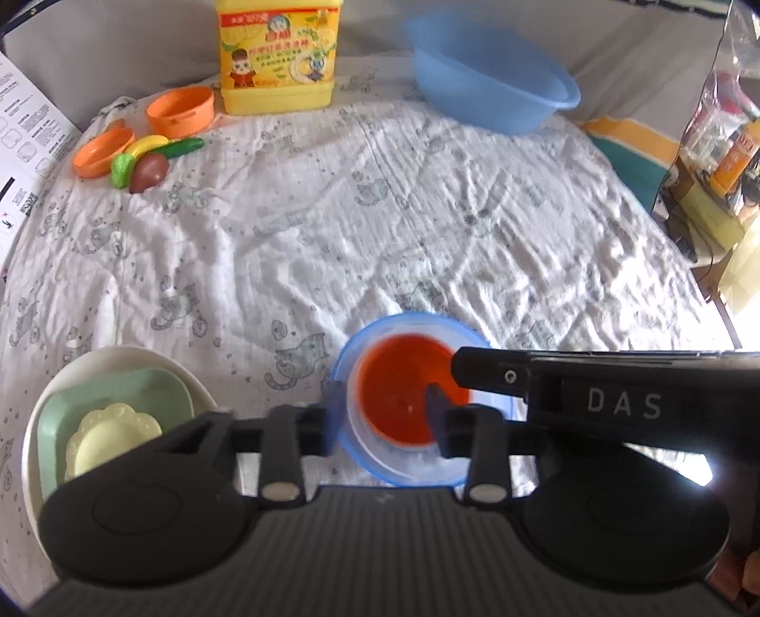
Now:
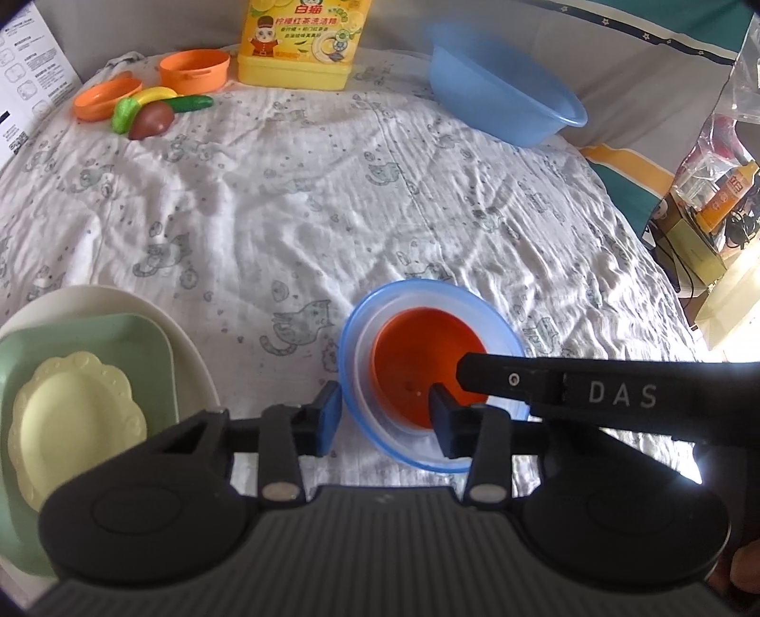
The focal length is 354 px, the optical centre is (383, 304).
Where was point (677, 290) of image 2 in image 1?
[694, 260]
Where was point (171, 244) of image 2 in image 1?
[180, 296]
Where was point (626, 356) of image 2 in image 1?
[629, 348]
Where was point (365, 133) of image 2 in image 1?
[352, 151]
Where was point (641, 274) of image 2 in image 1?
[649, 254]
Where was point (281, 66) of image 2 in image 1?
[265, 93]
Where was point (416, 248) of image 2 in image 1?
[406, 268]
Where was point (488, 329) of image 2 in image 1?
hidden
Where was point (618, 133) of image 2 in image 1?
[618, 103]
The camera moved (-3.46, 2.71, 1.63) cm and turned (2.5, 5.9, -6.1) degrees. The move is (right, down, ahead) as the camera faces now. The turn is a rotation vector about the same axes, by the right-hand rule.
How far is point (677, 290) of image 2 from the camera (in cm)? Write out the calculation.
In image 1: (694, 260)
Lens distortion: too large to triangulate
Depth ≈ 51.2 cm
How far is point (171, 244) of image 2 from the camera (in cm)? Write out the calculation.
In image 1: (180, 296)
Lens distortion: too large to triangulate
Depth ≈ 20.9 cm
